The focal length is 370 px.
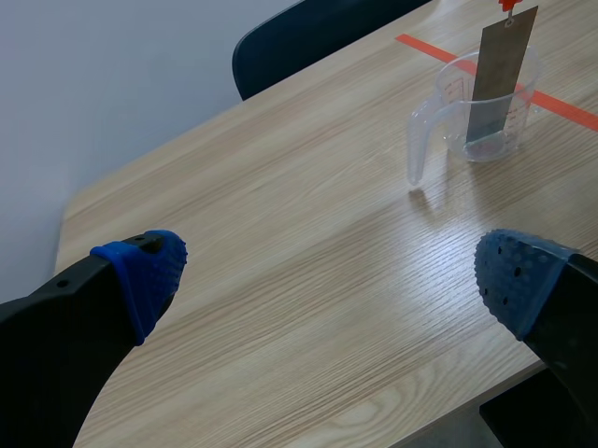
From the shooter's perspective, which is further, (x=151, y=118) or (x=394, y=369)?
(x=151, y=118)

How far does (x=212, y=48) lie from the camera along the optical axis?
0.706 m

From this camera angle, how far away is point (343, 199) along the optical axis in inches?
16.80

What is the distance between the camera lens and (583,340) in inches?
2.98

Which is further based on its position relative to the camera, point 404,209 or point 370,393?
point 404,209

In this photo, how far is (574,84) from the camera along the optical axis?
422 millimetres

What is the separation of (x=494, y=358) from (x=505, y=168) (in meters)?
0.205

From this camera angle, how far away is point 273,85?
2.249 feet

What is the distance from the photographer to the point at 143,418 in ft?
1.086

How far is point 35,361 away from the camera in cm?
6.6

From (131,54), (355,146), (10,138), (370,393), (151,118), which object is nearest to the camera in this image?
(370,393)

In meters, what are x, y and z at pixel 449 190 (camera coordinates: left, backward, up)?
(-0.155, -0.383, 0.043)

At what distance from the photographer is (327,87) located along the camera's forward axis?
1.976 ft

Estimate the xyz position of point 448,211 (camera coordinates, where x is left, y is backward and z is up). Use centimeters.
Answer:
(-14.7, -36.7, 2.0)

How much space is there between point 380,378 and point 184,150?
495mm

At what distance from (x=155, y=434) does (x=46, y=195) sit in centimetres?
48.0

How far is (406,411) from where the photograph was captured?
0.877ft

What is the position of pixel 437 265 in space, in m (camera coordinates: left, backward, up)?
(-0.123, -0.334, -0.031)

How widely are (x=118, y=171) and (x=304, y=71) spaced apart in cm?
38.1

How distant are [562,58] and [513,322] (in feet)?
1.689

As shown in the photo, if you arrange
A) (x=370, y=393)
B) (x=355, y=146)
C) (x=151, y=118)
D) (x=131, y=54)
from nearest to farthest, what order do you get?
(x=370, y=393), (x=355, y=146), (x=131, y=54), (x=151, y=118)

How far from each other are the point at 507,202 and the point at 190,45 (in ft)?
2.038
